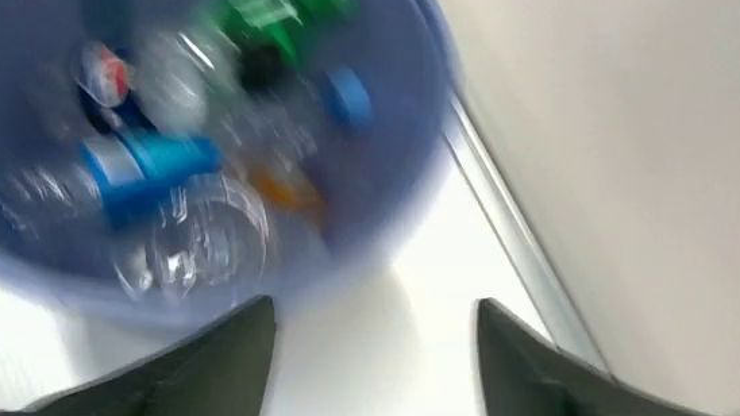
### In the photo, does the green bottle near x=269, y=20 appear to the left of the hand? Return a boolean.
True

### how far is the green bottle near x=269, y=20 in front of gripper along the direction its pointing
22.8 cm

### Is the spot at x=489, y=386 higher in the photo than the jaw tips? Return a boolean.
False

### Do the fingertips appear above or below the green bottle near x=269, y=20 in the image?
Below

